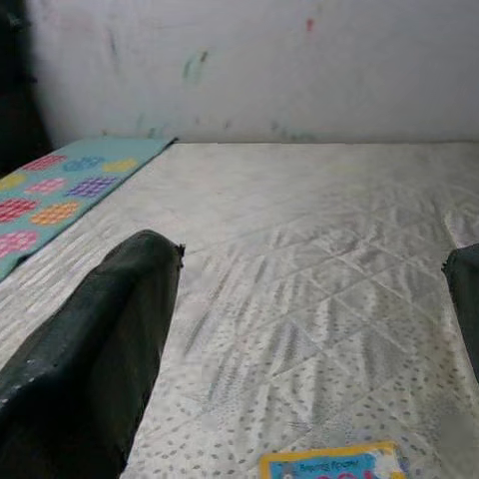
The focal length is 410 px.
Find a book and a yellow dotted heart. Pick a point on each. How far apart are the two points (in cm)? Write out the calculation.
Book: at (366, 461), depth ≈ 48.2 cm
Yellow dotted heart: at (12, 180), depth ≈ 135.6 cm
Offset across the image ≈ 109.7 cm
Depth offset = 135.6 - 48.2 = 87.4 cm
Straight-line distance = √(offset across the image² + depth offset²) = √(109.7² + 87.4²) = 140.3 cm
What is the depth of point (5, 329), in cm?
73.1
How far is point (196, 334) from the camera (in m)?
0.685
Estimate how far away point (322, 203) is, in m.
1.074
